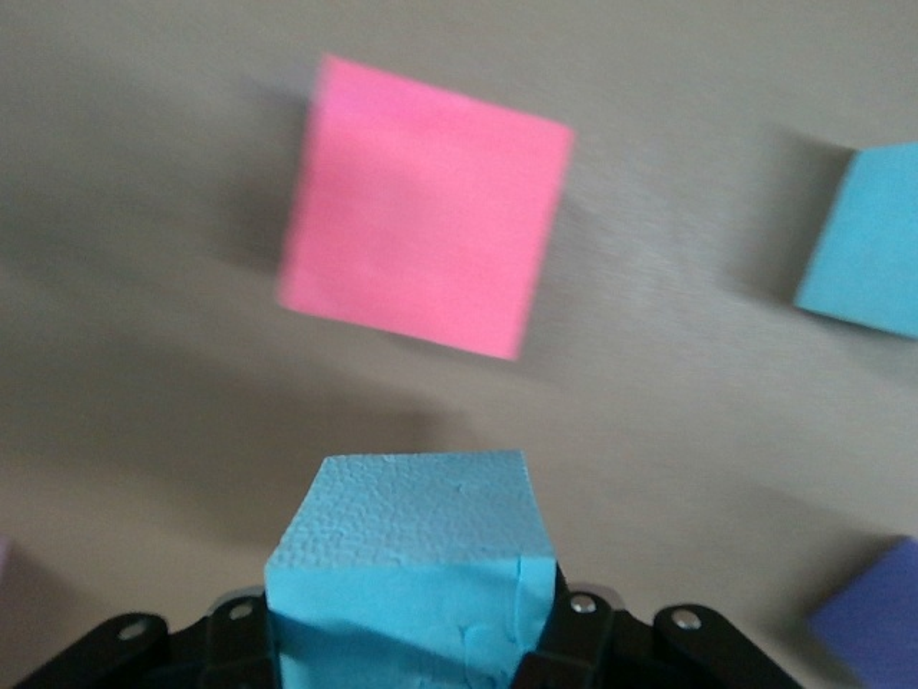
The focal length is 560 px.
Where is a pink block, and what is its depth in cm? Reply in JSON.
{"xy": [428, 193], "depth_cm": 13.2}
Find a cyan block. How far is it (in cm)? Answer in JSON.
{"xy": [409, 573], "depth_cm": 11.1}
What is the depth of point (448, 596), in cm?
11.2
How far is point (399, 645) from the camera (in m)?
0.11
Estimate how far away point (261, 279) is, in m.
0.19
